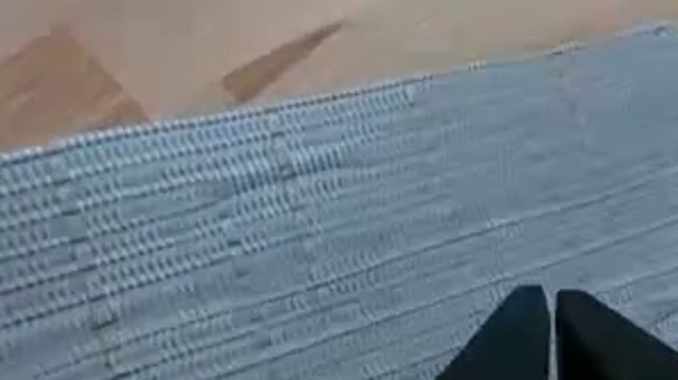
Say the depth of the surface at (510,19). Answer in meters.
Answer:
0.142
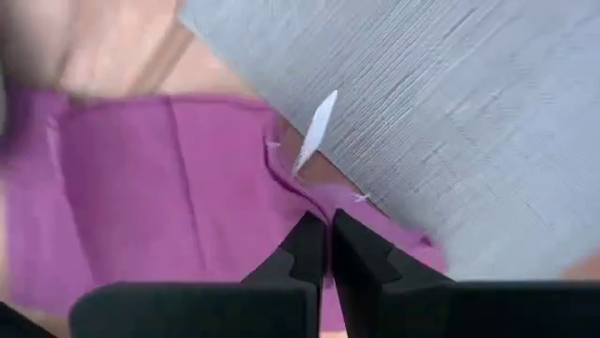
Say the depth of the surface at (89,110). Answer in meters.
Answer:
0.257
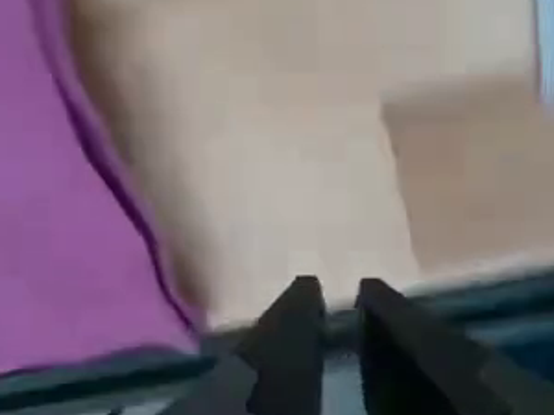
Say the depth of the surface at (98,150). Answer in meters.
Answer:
0.141
